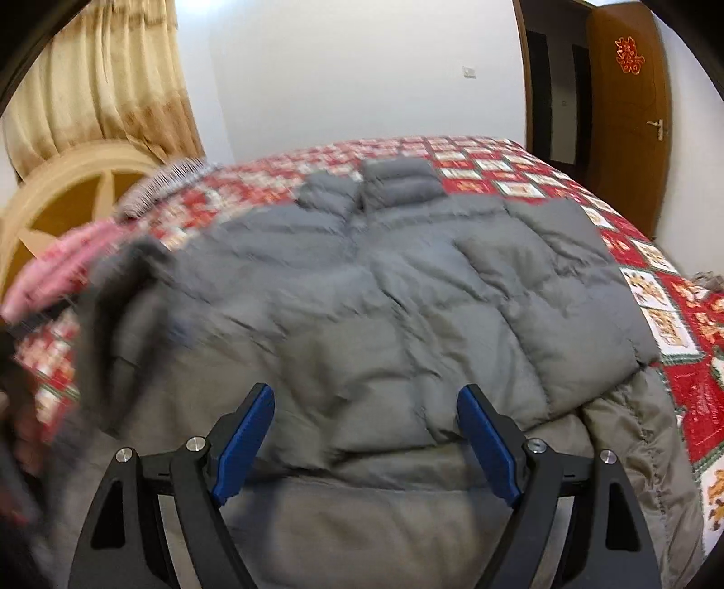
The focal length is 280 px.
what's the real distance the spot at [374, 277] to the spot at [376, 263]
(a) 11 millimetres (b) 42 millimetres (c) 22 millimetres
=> (c) 22 millimetres
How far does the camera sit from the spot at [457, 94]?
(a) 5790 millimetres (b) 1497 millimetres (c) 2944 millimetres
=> (b) 1497 millimetres
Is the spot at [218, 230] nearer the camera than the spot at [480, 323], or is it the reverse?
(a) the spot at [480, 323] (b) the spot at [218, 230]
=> (a) the spot at [480, 323]
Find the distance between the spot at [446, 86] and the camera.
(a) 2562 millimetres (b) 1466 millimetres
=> (b) 1466 millimetres
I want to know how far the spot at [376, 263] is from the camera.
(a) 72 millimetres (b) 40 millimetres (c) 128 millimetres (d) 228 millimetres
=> (d) 228 millimetres
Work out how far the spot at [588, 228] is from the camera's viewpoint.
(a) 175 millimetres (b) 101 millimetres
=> (a) 175 millimetres
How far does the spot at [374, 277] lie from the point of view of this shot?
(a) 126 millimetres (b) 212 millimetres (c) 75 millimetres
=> (b) 212 millimetres
